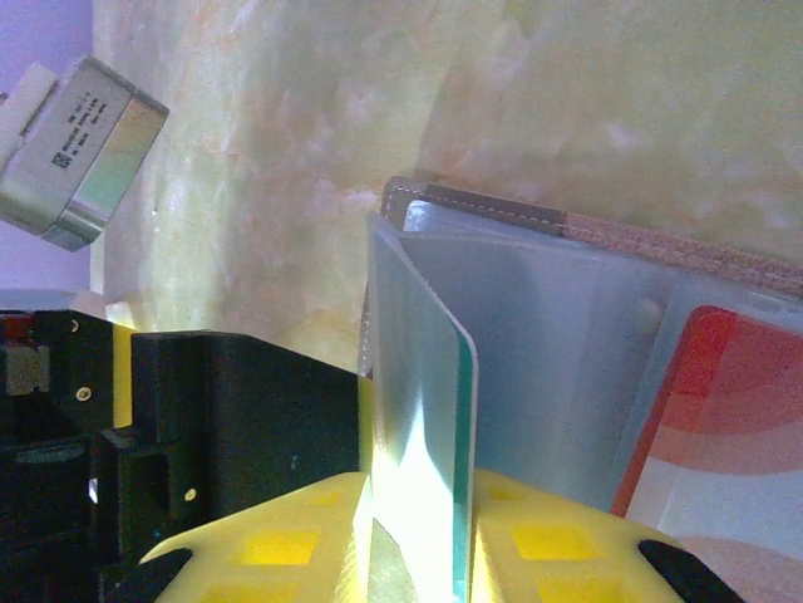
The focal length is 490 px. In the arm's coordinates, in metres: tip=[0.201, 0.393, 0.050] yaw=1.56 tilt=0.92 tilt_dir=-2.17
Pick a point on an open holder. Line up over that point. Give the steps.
Open holder: at (566, 364)
Where the gripper would land: (490, 466)
Error right in the image ≈ 0.017 m
Error up in the image ≈ 0.023 m
Image right, in the arm's axes = (cos(yaw), sin(yaw)) = (cos(1.56), sin(1.56)) = (0.011, 1.000)
Image up, in the arm's axes = (-sin(yaw), cos(yaw)) = (-1.000, 0.011)
Move = error right × image right + error up × image up = 0.017 × (0.011, 1.000) + 0.023 × (-1.000, 0.011) = (-0.023, 0.017) m
Goal = tip + move = (0.201, 0.393) + (-0.023, 0.017) = (0.178, 0.410) m
Distance to move = √((-0.023)² + 0.017²) = 0.029 m
Lined up before the move (within 0.02 m)? 0.029 ≥ 0.02, so no
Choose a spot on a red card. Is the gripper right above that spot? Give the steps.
Red card: at (714, 415)
Where the gripper would land: (490, 466)
Error right in the image ≈ 0.044 m
Error up in the image ≈ 0.016 m
Image right, in the arm's axes = (cos(yaw), sin(yaw)) = (cos(1.56), sin(1.56)) = (0.011, 1.000)
Image up, in the arm's axes = (-sin(yaw), cos(yaw)) = (-1.000, 0.011)
Move = error right × image right + error up × image up = 0.044 × (0.011, 1.000) + 0.016 × (-1.000, 0.011) = (-0.016, 0.044) m
Goal = tip + move = (0.201, 0.393) + (-0.016, 0.044) = (0.185, 0.437) m
Distance to move = √((-0.016)² + 0.044²) = 0.047 m
Lined up (within 0.02 m)? 0.047 ≥ 0.02, so no
